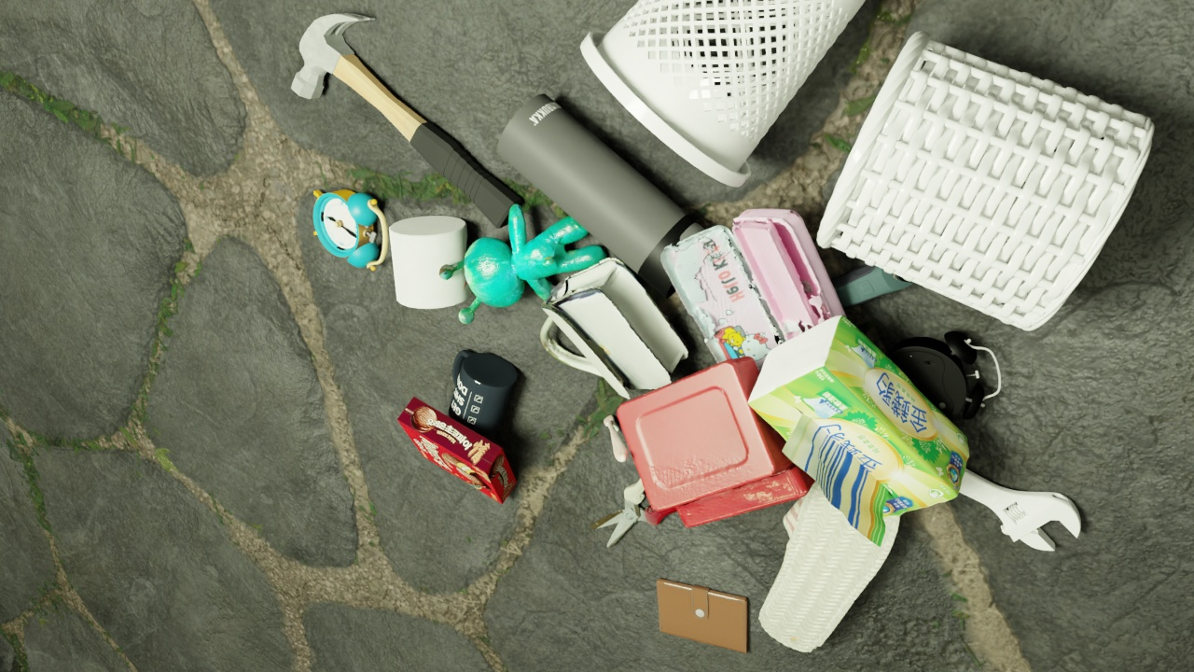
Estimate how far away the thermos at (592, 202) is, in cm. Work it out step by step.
Edges: (498, 137), (671, 283)
Physical size across the view ≈ 24.0 cm
Apparent size = √((671 - 498)² + (283 - 137)²) = 226 px
Focal length ≈ 860 px
Distance = focal length × physical size / apparent size = 860 × 24.0 / 226 = 91.3 cm
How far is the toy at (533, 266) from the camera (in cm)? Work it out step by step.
Edges: (458, 318), (583, 227)
Physical size across the view ≈ 17.9 cm
Apparent size = √((583 - 458)² + (318 - 227)²) = 155 px
Distance = focal length × physical size / apparent size = 860 × 17.9 / 155 = 99.3 cm
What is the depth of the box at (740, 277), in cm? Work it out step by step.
Edges: (689, 315), (816, 248)
Physical size across the view ≈ 14.4 cm
Apparent size = √((816 - 689)² + (315 - 248)²) = 144 px
Distance = focal length × physical size / apparent size = 860 × 14.4 / 144 = 86.0 cm
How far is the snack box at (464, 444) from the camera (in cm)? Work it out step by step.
Edges: (400, 414), (515, 485)
Physical size across the view ≈ 17.6 cm
Apparent size = √((515 - 400)² + (485 - 414)²) = 135 px
Distance = focal length × physical size / apparent size = 860 × 17.6 / 135 = 112.1 cm
